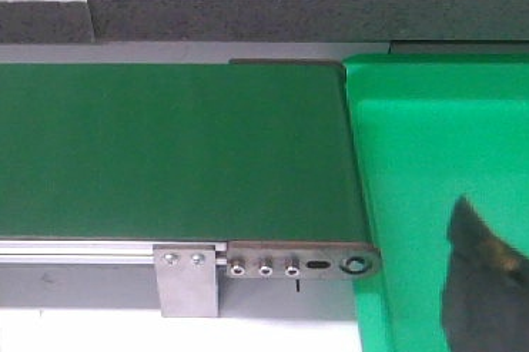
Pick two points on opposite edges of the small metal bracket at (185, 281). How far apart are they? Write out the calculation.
Actual size ≈ 3.2 cm
Edges: (157, 281), (216, 281)
Apparent size = 216 - 157 = 59 px
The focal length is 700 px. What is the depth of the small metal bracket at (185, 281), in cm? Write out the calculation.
Depth = focal length × actual size / apparent size = 700 × 3.2 / 59 = 38.0 cm
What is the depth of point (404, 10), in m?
0.498
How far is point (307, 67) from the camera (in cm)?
47.3
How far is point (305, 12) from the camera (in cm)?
50.4
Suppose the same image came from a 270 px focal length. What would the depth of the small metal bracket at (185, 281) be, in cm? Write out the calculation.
Depth = focal length × actual size / apparent size = 270 × 3.2 / 59 = 14.6 cm
